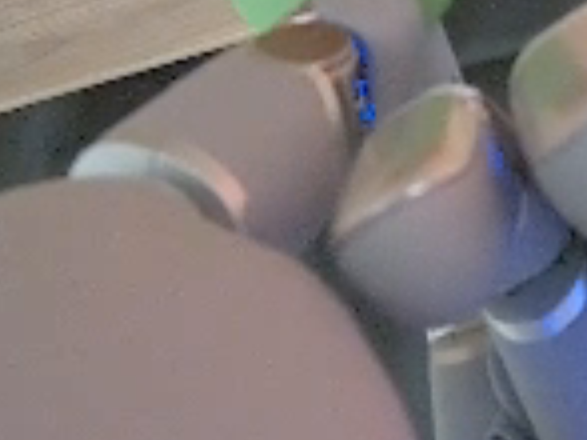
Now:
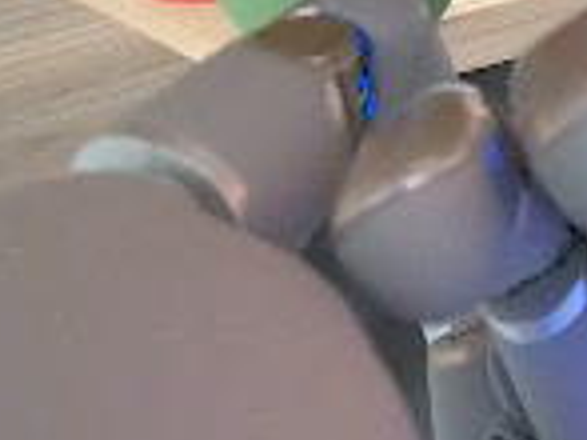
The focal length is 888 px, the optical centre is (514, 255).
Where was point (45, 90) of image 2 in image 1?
out of view
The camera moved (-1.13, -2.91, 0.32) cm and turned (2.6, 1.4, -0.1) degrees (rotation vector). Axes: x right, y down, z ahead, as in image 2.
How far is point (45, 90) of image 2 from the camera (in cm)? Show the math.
In image 1: out of view, so can't triangulate
Depth ≈ 43.1 cm
